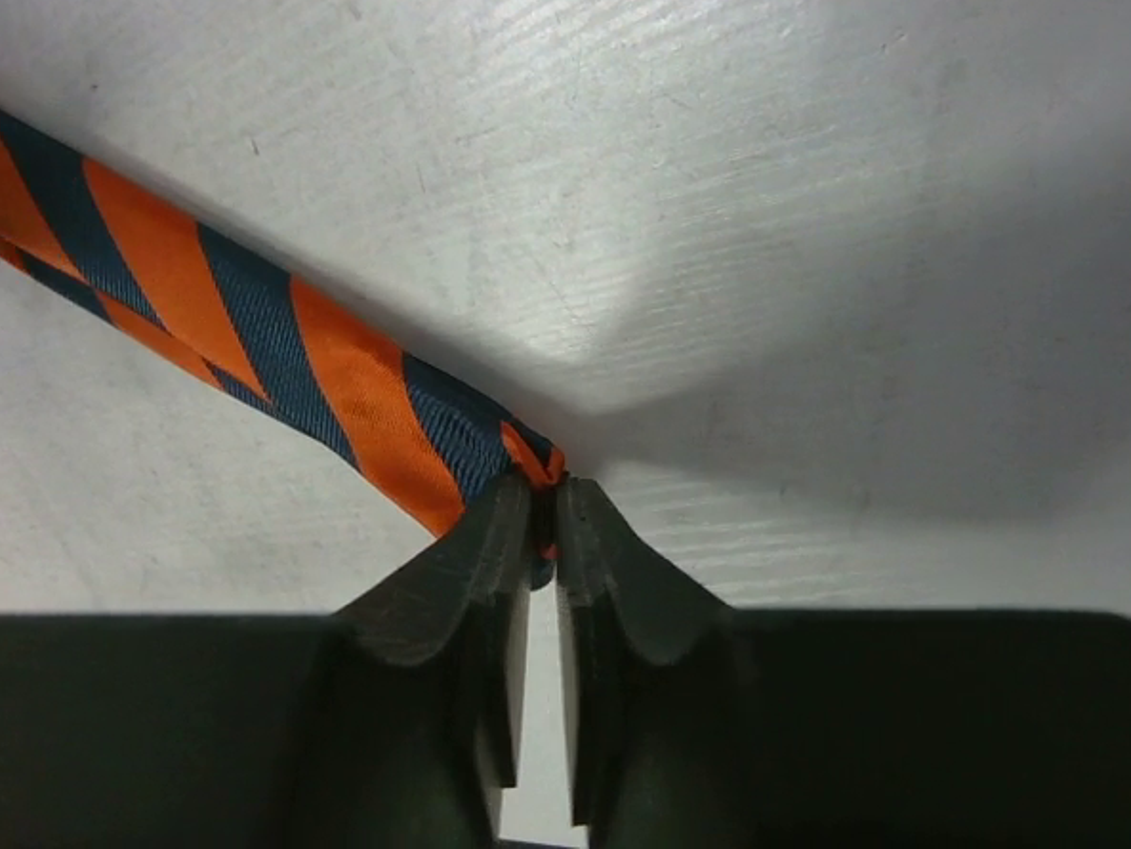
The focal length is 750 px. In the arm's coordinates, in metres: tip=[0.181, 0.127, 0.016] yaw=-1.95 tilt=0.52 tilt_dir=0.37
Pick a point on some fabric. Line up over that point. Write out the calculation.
Fabric: pixel (132, 258)
Going straight down, the gripper lands at: (547, 459)
Gap right in the image ≈ -0.104 m
Gap up in the image ≈ 0.031 m
Image right, in the arm's axes = (cos(yaw), sin(yaw)) = (cos(-1.95), sin(-1.95)) = (-0.370, -0.929)
Image up, in the arm's axes = (-sin(yaw), cos(yaw)) = (0.929, -0.370)
Move = gap right × image right + gap up × image up = -0.104 × (-0.370, -0.929) + 0.031 × (0.929, -0.370) = (0.067, 0.085) m
Target = tip + move = (0.181, 0.127) + (0.067, 0.085) = (0.248, 0.212) m
Distance to move = √(0.067² + 0.085²) = 0.108 m
Lined up already (within 0.02 m)? 0.108 ≥ 0.02, so no
